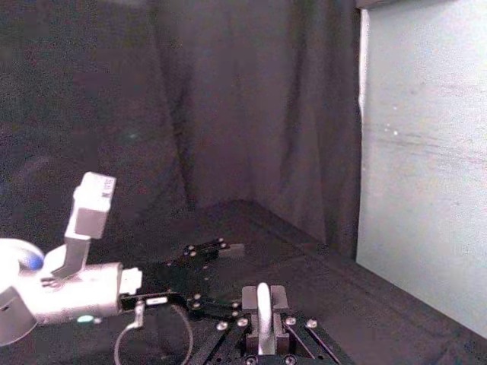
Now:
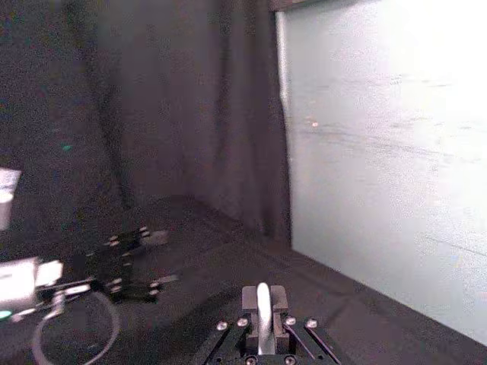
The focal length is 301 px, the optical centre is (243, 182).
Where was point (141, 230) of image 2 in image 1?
[219, 241]
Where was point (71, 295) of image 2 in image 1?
[150, 305]
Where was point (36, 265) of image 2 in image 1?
[120, 272]
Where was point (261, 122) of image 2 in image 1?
[334, 127]
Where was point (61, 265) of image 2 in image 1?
[141, 273]
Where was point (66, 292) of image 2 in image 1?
[146, 302]
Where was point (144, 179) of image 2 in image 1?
[209, 180]
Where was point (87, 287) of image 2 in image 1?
[166, 299]
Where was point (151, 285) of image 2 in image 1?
[232, 305]
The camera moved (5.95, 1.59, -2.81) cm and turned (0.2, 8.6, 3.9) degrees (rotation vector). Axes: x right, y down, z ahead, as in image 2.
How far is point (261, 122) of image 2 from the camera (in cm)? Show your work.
In image 1: (334, 127)
Lens distortion: small
With the camera's turn undone = (334, 127) rotated by (-0.2, -8.6, -3.9) degrees = (283, 125)
Disparity in x = 283 − 261 = 22 px
Pixels from centre = 283 − 243 = 40 px
Depth = (focal length × move right − pixels from centre × move ahead) ÷ disparity = (301 × 5.95 − 40 × (-2.81)) ÷ 22 = (1790.95 − (-112.4)) ÷ 22 = 1903.35 ÷ 22 = 86.5 cm
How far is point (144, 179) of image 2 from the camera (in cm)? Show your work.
In image 1: (209, 180)
Lens distortion: small
With the camera's turn undone = (209, 180) rotated by (-0.2, -8.6, -3.9) degrees = (162, 185)
Disparity in x = 162 − 144 = 18 px
Pixels from centre = 162 − 243 = -81 px
Depth = (focal length × move right − pixels from centre × move ahead) ÷ disparity = (301 × 5.95 − (-81) × (-2.81)) ÷ 18 = (1790.95 − 227.61) ÷ 18 = 1563.34 ÷ 18 = 86.9 cm
